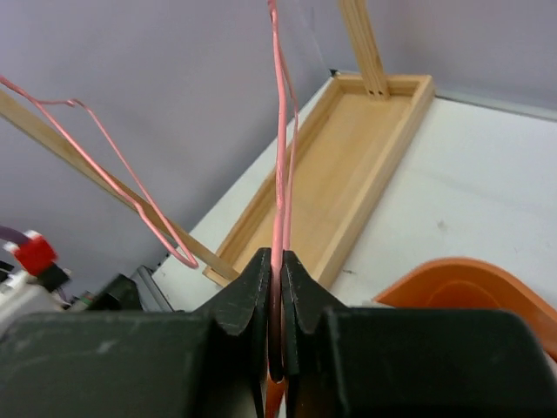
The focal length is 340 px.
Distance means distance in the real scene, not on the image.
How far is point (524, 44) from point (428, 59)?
18.4cm

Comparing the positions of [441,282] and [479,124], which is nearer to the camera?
[441,282]

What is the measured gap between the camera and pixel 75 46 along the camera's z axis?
1.955ft

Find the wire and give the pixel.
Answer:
[280, 131]

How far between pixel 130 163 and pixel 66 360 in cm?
77.9

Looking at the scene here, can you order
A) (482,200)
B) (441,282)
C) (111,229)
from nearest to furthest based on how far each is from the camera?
(441,282)
(482,200)
(111,229)

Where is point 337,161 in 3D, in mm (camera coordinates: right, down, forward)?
(132, -101, 751)

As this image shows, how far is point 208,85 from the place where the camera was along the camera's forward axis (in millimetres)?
781

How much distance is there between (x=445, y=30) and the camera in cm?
62.6

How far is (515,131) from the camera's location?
60.0 centimetres

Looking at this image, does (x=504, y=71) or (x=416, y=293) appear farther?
(x=504, y=71)

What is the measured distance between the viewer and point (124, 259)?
0.829 meters

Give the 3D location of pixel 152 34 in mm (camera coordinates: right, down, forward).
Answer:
(-243, -340, 666)

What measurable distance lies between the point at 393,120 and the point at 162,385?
30.83 inches

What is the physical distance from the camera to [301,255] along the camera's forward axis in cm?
65.8

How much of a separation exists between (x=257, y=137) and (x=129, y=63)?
14.37 inches

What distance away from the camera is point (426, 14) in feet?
2.053

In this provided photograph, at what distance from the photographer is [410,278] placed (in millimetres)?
379
